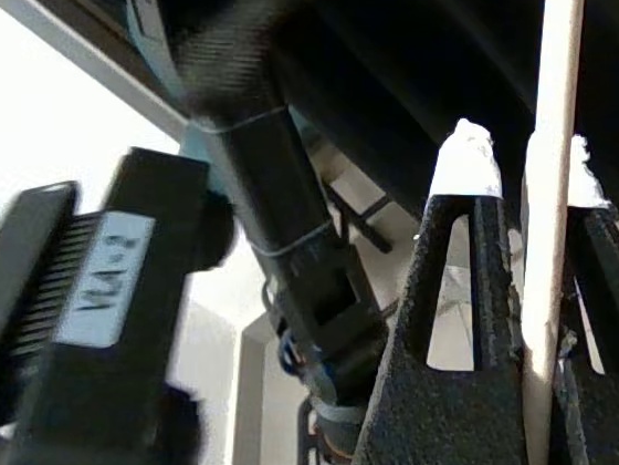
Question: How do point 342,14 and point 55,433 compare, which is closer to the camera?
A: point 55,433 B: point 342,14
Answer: A

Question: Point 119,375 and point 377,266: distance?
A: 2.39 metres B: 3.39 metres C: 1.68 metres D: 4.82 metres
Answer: C

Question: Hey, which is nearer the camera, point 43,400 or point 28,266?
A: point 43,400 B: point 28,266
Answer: A

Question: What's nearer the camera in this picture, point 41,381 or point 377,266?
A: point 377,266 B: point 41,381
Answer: B

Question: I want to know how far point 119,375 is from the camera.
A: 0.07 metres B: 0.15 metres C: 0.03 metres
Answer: B

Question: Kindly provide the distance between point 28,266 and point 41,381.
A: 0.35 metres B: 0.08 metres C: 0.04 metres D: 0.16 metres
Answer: C

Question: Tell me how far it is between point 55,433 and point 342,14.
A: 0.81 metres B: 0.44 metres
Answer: B

